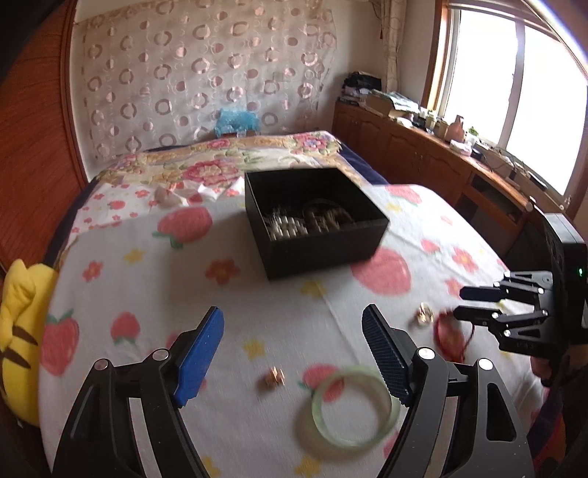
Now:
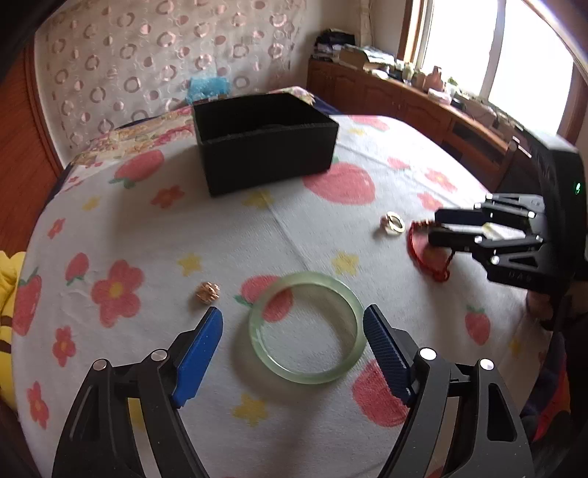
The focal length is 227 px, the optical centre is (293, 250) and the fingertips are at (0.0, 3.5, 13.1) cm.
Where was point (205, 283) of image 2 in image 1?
[272, 369]
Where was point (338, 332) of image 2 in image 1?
[378, 410]
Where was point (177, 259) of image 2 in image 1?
[241, 342]
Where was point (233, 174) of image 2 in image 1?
[293, 264]
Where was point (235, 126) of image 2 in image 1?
[284, 195]
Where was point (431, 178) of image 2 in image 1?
[457, 259]
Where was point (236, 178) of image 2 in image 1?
[294, 267]
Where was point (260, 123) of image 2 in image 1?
[309, 197]
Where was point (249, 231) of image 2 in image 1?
[307, 320]
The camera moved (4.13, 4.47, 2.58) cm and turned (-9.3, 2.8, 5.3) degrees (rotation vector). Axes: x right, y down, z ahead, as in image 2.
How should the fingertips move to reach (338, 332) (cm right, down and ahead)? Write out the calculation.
In image 1: (378, 410)
Lens distortion: too large to triangulate
Depth by eye ≈ 13.2 cm
Right of the camera ≈ 2.8 cm
Down from the camera ≈ 5.1 cm
From the fingertips = (right, down, depth) - fingertips = (2.8, 5.1, 13.2) - (0.0, 3.5, 13.1) = (2.8, 1.6, 0.1) cm
Between the fingers? maybe
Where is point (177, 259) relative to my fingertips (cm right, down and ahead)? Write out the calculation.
In image 1: (241, 342)
Lens distortion: too large to triangulate
Depth by eye ≈ 15.3 cm
Right of the camera ≈ -8.6 cm
Down from the camera ≈ 0.7 cm
From the fingertips = (right, down, depth) - fingertips = (-8.6, 0.7, 15.3) - (0.0, 3.5, 13.1) = (-8.6, -2.8, 2.2) cm
Between the fingers? no
